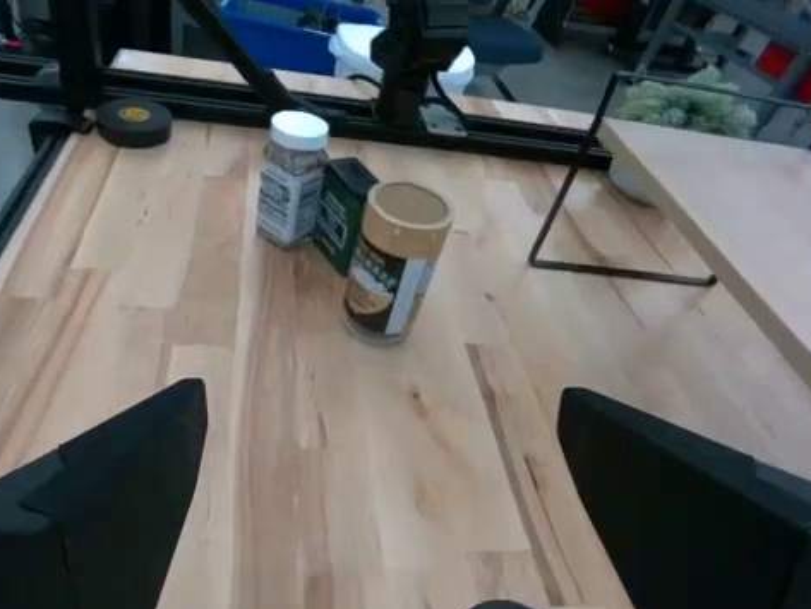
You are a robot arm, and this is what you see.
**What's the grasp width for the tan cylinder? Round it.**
5 centimeters

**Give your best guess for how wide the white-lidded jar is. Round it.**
5 centimeters

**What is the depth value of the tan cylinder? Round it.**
38 centimeters

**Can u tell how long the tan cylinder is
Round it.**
12 centimeters

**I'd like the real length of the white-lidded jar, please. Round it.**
11 centimeters

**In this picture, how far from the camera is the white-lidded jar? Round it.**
43 centimeters

